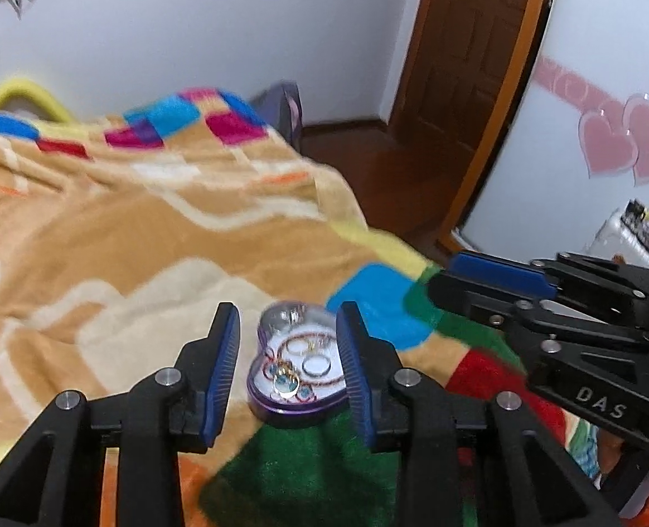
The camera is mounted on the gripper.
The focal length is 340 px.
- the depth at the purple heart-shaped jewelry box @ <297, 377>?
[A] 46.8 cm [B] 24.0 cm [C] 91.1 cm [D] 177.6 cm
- B
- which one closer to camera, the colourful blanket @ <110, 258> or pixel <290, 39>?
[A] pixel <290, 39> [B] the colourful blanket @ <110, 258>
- B
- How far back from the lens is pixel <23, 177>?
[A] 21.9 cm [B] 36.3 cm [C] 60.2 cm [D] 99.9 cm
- B
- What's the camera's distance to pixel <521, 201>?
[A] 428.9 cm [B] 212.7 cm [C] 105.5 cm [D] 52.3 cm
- C
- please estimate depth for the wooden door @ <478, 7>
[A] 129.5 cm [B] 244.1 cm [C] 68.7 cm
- A
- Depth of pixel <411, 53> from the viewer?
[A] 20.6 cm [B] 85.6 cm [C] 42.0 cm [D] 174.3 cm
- D
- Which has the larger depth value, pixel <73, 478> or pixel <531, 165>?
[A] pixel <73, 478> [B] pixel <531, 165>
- B
